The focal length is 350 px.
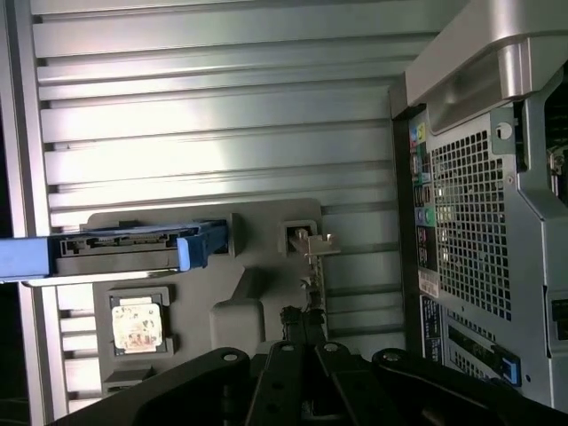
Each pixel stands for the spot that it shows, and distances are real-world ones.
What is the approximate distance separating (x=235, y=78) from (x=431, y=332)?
0.981ft

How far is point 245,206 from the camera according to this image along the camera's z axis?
1.076 feet

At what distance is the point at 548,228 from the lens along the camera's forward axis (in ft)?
0.543

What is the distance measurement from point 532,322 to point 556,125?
22.9cm

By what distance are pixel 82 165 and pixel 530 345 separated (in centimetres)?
37.4

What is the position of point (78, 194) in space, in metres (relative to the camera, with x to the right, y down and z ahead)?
(-0.196, -0.022, 0.332)

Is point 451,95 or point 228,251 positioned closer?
point 451,95

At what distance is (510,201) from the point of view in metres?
0.187

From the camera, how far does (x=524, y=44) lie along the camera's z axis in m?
0.168

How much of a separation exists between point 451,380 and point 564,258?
0.399 feet

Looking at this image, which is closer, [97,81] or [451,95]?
[451,95]

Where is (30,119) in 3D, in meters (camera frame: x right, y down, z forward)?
(-0.241, -0.094, 0.330)

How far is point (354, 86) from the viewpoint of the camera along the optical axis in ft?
1.082

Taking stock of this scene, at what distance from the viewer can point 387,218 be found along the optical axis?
33.4 centimetres

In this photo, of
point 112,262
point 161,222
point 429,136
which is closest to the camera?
point 112,262

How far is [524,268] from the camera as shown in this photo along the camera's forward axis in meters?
0.180

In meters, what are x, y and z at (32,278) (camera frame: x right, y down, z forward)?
(-0.127, 0.031, 0.174)

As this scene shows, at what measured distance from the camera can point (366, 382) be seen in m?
0.085

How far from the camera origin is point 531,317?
0.178 metres

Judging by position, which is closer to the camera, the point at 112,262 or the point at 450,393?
the point at 450,393

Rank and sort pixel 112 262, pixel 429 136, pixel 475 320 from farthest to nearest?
pixel 429 136 → pixel 475 320 → pixel 112 262

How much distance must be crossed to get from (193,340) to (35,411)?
0.171 metres

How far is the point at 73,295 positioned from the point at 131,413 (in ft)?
1.023
